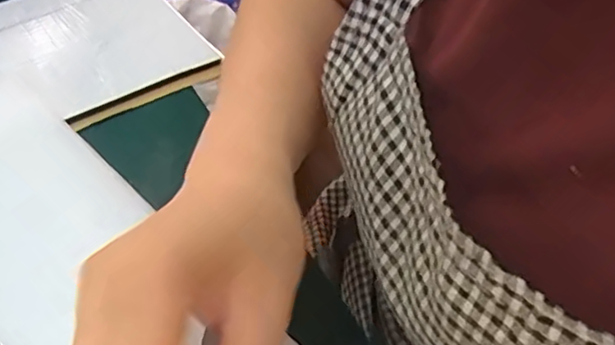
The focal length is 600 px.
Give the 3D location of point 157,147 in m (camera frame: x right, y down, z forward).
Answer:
(-0.093, -0.015, 0.360)

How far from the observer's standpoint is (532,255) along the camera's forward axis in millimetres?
193

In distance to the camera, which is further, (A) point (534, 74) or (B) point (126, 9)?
(B) point (126, 9)

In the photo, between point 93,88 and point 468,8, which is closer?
point 468,8

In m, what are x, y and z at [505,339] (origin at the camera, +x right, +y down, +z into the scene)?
(0.053, 0.047, 0.174)

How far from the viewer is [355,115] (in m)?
0.254

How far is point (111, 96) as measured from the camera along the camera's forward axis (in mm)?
370

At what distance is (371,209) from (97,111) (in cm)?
20.6

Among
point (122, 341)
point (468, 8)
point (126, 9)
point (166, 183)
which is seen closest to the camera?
point (122, 341)

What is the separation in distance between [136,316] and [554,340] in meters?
0.108

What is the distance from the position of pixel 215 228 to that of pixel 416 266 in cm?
7.2

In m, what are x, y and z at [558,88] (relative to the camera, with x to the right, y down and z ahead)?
(0.070, -0.023, 0.189)

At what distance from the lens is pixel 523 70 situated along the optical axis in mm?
198

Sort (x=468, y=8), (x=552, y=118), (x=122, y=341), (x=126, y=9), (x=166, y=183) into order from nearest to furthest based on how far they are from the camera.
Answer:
(x=122, y=341)
(x=552, y=118)
(x=468, y=8)
(x=166, y=183)
(x=126, y=9)

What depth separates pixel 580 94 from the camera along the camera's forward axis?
0.184 m

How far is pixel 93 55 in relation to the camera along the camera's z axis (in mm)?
394

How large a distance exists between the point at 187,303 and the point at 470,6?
137mm

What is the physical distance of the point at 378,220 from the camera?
9.22 inches

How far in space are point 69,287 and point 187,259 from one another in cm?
12.5

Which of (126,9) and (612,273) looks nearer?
(612,273)

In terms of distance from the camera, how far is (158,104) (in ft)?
1.237

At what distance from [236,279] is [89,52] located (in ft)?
0.897

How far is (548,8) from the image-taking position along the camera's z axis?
0.193 m
